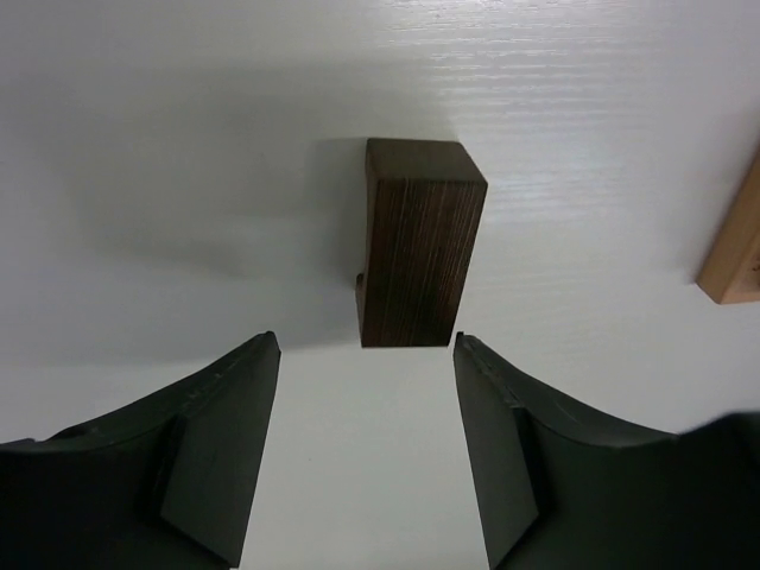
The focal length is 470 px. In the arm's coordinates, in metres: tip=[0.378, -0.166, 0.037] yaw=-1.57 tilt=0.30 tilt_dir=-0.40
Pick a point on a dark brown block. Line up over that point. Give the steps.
Dark brown block: pixel (411, 244)
Where the gripper would land: (363, 340)
Gap right in the image: about 0.015 m
Gap up in the image: about 0.035 m
Image right, in the arm's axes = (cos(yaw), sin(yaw)) = (cos(-1.57), sin(-1.57)) = (0.001, -1.000)
Image up, in the arm's axes = (-sin(yaw), cos(yaw)) = (1.000, 0.001)
Move = gap right * image right + gap up * image up = 0.015 * (0.001, -1.000) + 0.035 * (1.000, 0.001) = (0.035, -0.015) m
Target = tip + move = (0.378, -0.166) + (0.035, -0.015) = (0.413, -0.181) m
Distance to move = sqrt(0.035^2 + (-0.015)^2) = 0.038 m
Lined up before moving (within 0.02 m)? 0.038 >= 0.02, so no
